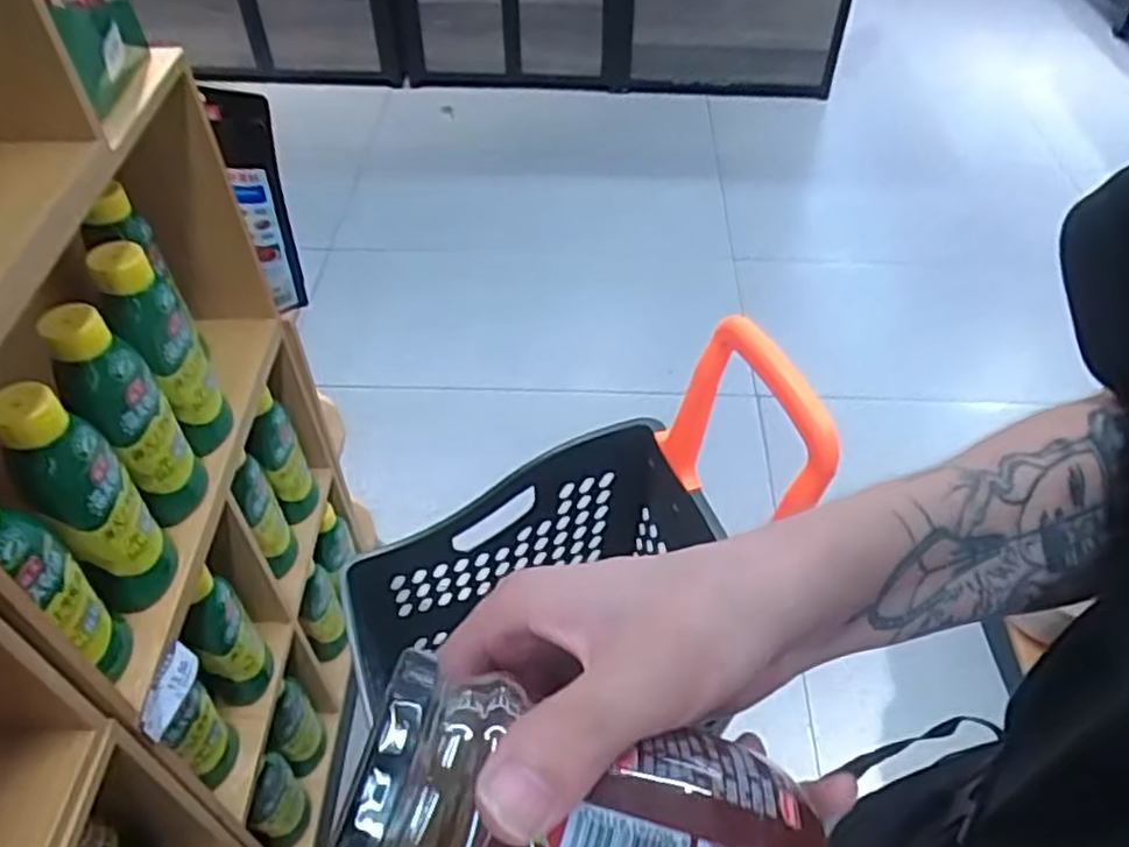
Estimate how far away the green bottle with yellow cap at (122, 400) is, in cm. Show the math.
Edges: (45, 312), (200, 505)
Actual size ≈ 25.9 cm
Size in pixels = √((200 − 45)² + (505 − 312)²) = 248 px
Focal length ≈ 800 px
Depth = focal length × actual size / size in pixels = 800 × 25.9 / 248 = 83.5 cm
